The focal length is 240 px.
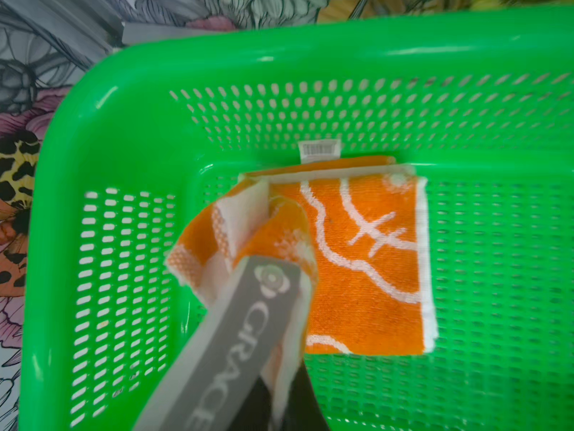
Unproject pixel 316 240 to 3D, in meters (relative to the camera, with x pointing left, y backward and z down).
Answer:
(-0.021, -0.179, 0.016)

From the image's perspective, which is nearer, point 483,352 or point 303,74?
point 303,74

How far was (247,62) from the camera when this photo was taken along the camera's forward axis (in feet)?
0.367

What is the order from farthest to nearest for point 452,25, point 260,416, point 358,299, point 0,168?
point 0,168
point 358,299
point 452,25
point 260,416

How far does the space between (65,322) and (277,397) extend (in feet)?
0.445

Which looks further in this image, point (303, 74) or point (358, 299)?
point (358, 299)

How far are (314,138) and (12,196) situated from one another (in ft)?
0.920

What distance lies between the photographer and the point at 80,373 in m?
0.138

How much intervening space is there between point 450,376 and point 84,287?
0.819 ft

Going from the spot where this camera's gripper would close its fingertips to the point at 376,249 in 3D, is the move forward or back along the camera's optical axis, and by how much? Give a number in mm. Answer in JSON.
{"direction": "forward", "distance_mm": 78}

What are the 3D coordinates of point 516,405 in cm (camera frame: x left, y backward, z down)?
(-15.7, -17.8, 12.1)

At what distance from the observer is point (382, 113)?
5.49 inches

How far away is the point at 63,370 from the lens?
129mm

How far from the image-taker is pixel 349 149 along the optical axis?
0.577 feet

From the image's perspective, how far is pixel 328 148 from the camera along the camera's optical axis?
0.176m

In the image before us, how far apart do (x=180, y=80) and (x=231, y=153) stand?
0.075 m

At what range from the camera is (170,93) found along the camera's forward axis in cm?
12.8

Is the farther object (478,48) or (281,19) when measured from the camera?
(281,19)

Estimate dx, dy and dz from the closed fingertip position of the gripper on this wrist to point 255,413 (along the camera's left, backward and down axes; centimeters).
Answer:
(0.2, 3.7, -0.4)

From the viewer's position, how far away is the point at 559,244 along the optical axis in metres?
0.172

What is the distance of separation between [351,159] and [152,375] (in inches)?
8.61

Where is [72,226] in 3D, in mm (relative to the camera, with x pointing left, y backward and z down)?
(119, -128, 6)

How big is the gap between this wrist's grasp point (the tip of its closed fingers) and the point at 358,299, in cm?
9.6

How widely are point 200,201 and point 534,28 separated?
8.37 inches

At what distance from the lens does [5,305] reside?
225 mm

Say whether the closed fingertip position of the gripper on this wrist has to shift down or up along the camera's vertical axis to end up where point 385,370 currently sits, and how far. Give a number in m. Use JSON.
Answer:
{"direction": "down", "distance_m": 0.062}

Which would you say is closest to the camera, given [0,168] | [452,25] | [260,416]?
[260,416]
